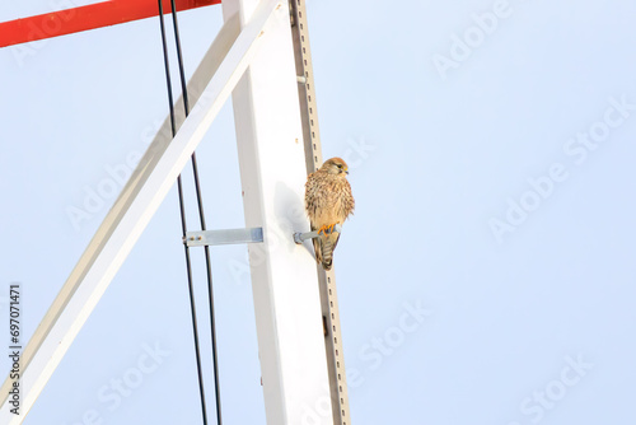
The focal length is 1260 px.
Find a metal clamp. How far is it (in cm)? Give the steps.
Location: (223, 237)
Edge pixels: (183, 239), (262, 234)
Apparent size = √((262 - 183)² + (239 - 234)²) = 79 px
True size ≈ 23.0 cm
Depth = focal length · true size / apparent size = 1260 · 23.0 / 79 = 366.8 cm
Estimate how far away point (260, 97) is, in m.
3.693
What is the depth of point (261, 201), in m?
3.639
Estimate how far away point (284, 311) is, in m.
3.612
